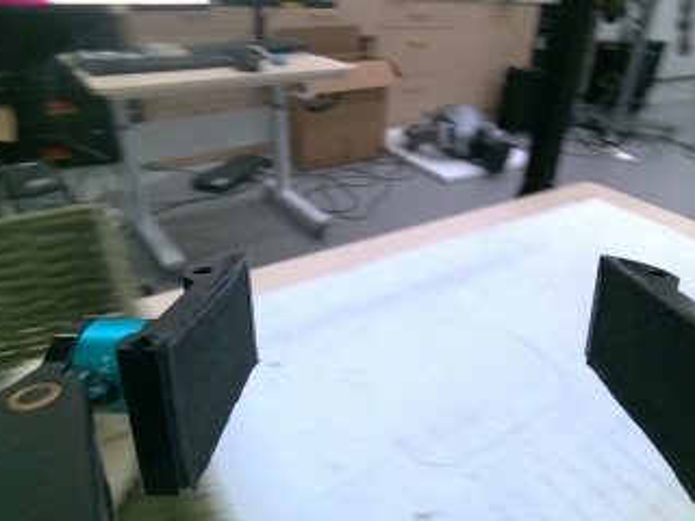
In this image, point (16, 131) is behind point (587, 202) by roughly 5.6 ft.
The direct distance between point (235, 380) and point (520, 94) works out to 11.1 ft.
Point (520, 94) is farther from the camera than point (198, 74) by 5.3 ft.
